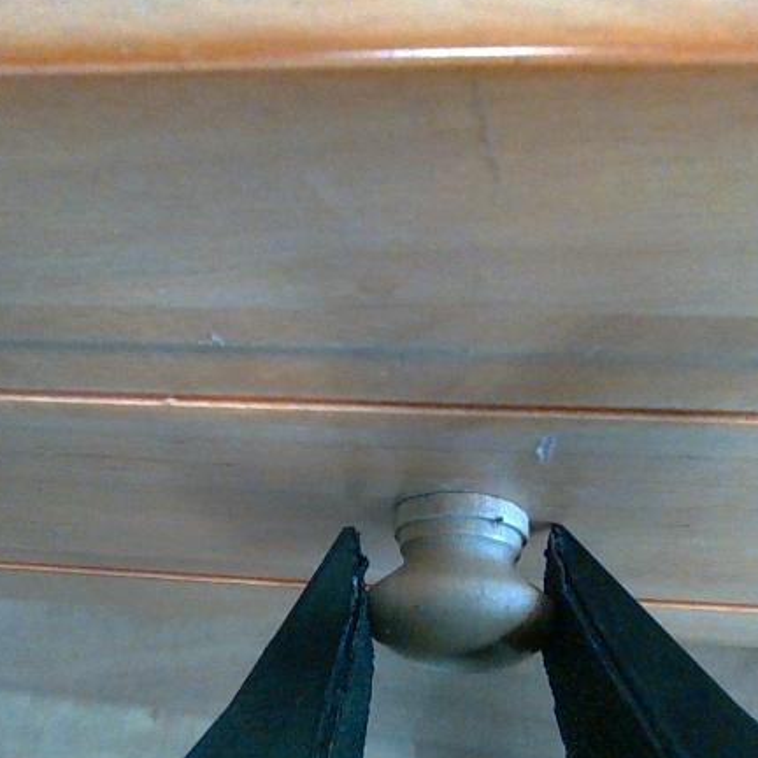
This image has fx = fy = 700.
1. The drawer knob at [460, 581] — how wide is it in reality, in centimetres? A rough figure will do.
Maybe 2 cm.
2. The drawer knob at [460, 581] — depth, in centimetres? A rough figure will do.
The drawer knob at [460, 581] sits about 8 cm away.
